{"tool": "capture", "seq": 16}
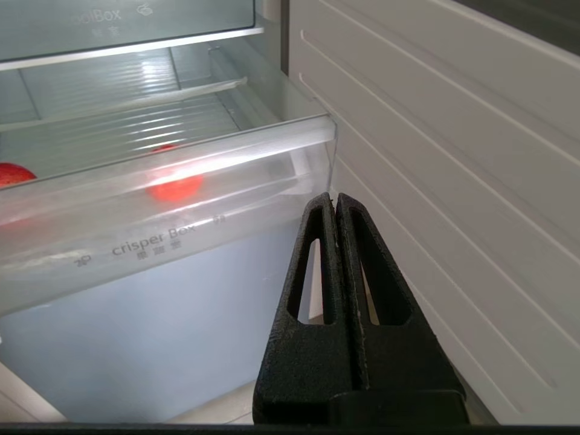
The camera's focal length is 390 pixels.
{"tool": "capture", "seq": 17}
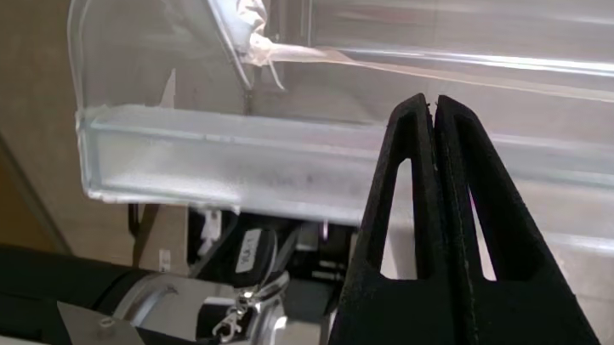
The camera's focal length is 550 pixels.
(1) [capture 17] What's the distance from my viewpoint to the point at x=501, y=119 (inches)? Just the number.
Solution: 11.4
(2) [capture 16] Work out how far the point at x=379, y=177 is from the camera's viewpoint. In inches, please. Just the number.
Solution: 15.3
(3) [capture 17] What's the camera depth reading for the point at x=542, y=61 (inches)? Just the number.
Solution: 10.9
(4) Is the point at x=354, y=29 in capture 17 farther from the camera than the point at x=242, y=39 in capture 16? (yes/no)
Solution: no
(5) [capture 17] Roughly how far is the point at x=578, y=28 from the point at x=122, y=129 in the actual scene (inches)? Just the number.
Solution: 8.9
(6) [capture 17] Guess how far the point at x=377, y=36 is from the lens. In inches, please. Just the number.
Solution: 11.8
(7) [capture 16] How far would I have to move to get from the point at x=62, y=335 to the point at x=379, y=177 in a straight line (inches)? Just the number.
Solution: 25.9
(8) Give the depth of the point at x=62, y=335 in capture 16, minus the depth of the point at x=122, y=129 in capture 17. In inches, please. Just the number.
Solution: 20.1
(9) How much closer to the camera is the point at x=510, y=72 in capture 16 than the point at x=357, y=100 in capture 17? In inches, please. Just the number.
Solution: 3.1
